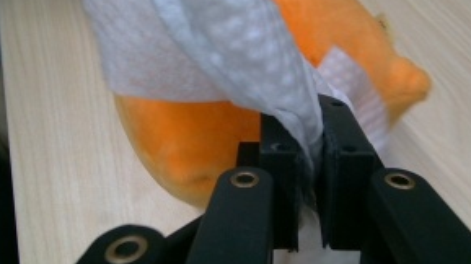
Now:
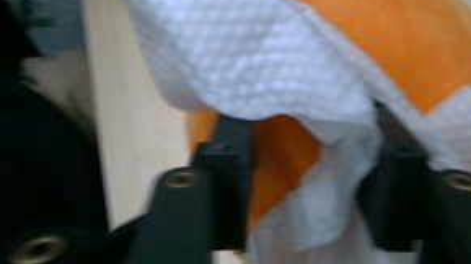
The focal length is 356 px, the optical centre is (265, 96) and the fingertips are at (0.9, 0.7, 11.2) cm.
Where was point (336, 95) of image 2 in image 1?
[201, 45]
